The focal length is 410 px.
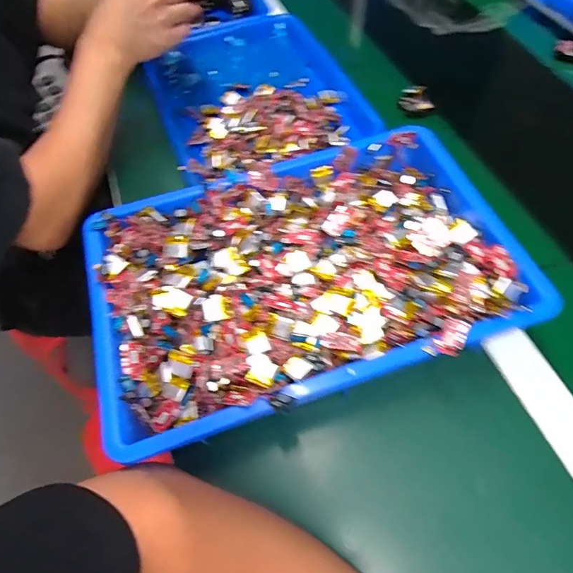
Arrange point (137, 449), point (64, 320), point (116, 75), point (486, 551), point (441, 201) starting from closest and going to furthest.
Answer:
1. point (137, 449)
2. point (486, 551)
3. point (441, 201)
4. point (116, 75)
5. point (64, 320)

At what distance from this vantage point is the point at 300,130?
19.23 inches

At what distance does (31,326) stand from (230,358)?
495 mm

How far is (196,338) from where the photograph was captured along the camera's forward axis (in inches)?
13.50

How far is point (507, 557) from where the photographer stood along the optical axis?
0.324 m

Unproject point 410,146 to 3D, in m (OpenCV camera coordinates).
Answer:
(0.137, -0.154, 0.456)

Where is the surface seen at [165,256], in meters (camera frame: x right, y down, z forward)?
(-0.112, -0.028, 0.385)

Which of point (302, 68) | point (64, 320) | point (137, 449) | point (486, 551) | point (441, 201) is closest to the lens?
point (137, 449)

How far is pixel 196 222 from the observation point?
1.378ft

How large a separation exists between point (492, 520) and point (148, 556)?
0.270 metres

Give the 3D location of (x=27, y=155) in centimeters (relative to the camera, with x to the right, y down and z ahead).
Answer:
(-27.5, -13.9, 44.1)

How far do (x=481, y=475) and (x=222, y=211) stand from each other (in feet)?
1.102

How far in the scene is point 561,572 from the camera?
0.304 metres

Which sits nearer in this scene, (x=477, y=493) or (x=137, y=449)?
(x=137, y=449)

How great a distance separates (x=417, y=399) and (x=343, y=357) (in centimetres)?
9.4

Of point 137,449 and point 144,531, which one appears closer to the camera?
point 144,531

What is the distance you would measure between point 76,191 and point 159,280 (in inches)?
8.12

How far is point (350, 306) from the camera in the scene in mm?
346

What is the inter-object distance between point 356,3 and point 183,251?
1148mm

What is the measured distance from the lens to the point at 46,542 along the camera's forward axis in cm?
23.7

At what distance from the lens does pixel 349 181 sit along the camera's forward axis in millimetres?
433

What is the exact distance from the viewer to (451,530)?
13.68 inches

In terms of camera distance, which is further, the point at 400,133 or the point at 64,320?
the point at 64,320
